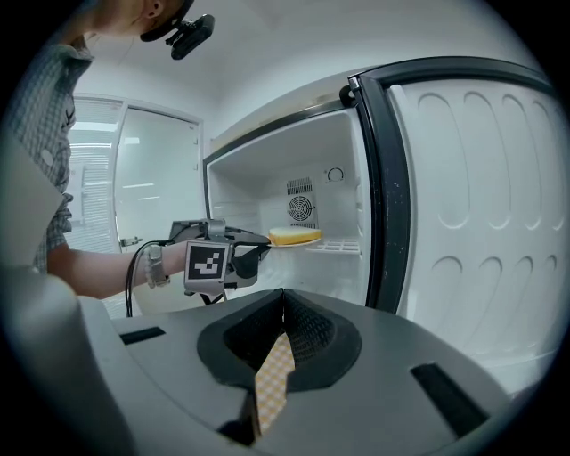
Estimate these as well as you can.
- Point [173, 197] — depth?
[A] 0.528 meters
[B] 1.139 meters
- B
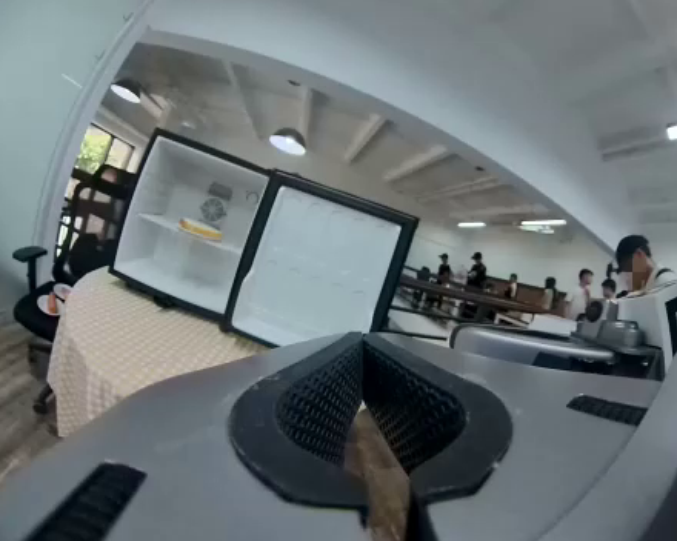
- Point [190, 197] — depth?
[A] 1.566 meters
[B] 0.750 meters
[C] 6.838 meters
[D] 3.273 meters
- B
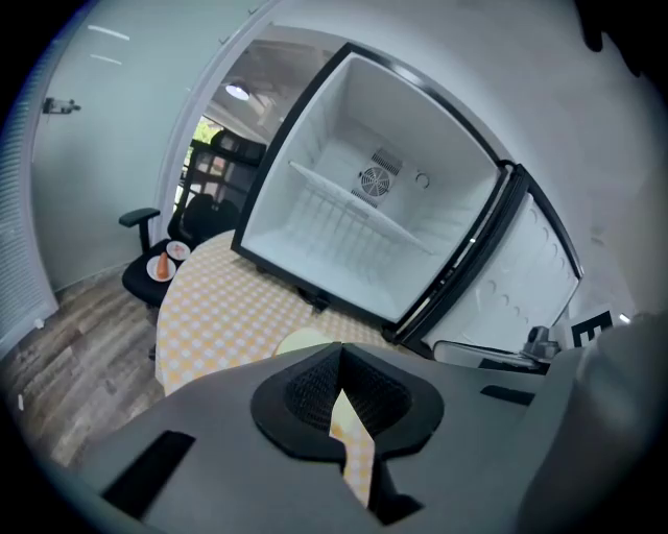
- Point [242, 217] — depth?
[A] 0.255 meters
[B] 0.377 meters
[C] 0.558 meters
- A
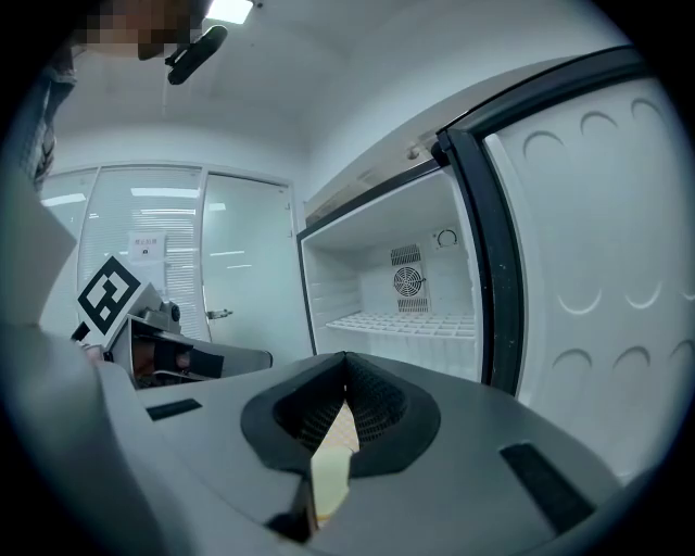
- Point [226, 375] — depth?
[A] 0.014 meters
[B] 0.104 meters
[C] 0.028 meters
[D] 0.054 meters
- B
